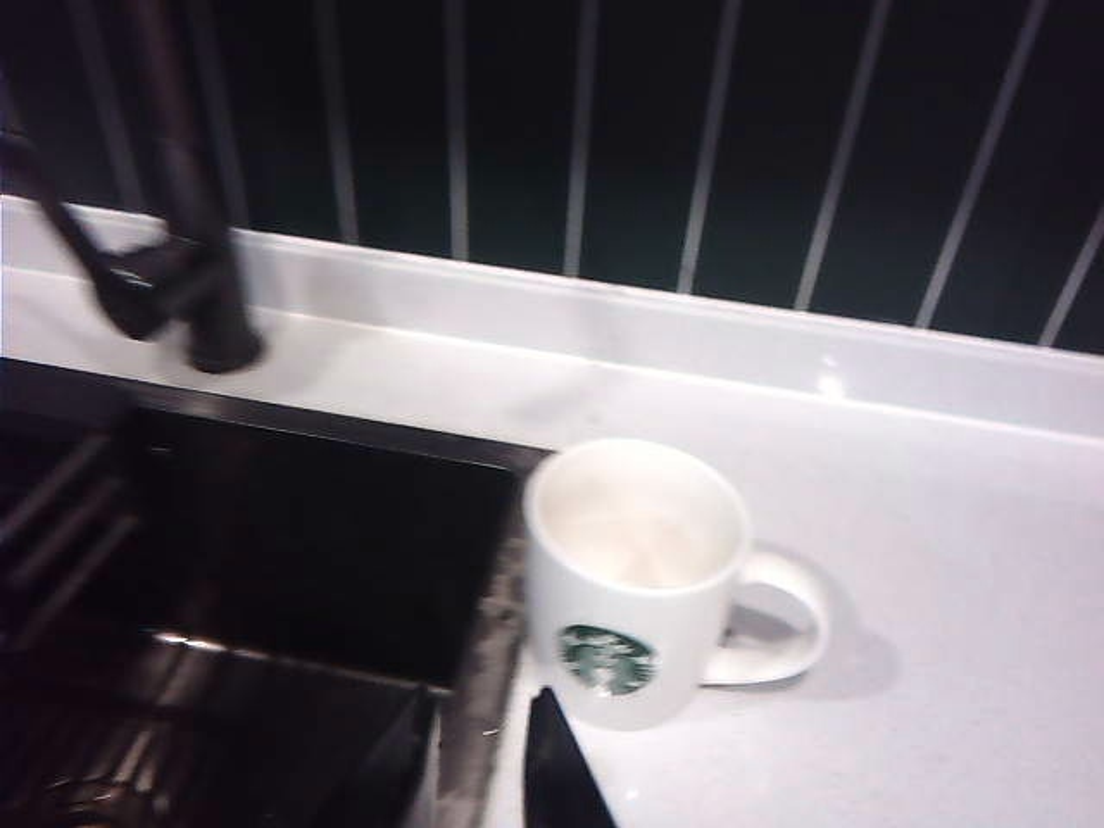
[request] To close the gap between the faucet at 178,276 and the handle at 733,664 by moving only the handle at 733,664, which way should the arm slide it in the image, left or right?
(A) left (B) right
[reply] A
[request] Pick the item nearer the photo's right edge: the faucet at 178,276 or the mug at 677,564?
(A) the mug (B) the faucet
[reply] A
